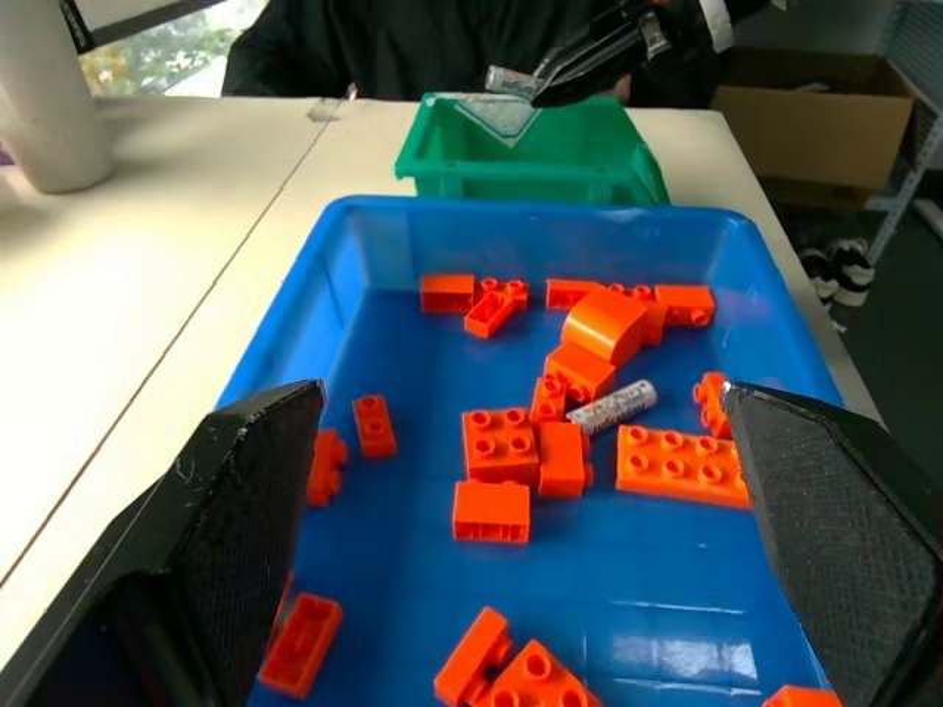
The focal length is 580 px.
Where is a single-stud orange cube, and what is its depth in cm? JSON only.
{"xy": [604, 323], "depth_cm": 28.5}
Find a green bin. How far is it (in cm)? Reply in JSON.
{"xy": [584, 153], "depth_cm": 42.0}
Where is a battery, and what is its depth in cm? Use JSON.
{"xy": [634, 398], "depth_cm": 26.8}
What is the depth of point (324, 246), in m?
0.295
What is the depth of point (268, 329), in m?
0.244
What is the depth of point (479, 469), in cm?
23.6
